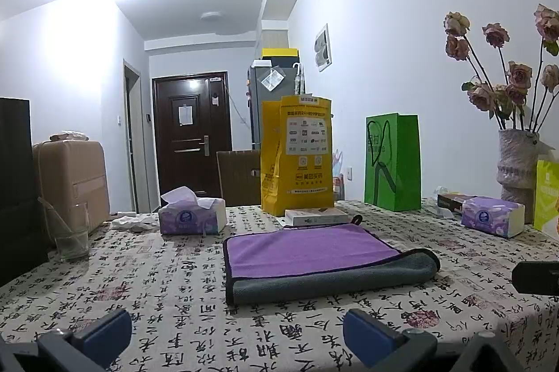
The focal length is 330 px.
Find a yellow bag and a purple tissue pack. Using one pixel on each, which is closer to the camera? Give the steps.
Yellow bag: pixel (295, 153), depth ≈ 78.4 cm
Purple tissue pack: pixel (500, 217), depth ≈ 52.0 cm
Compare the depths: 52.0 < 78.4
Closer to the camera: purple tissue pack
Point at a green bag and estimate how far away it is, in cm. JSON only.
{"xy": [391, 185], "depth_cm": 81.8}
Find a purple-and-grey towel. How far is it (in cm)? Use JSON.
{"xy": [312, 262], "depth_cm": 49.2}
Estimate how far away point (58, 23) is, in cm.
246.1
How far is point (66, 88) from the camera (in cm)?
261.5
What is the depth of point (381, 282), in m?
0.384
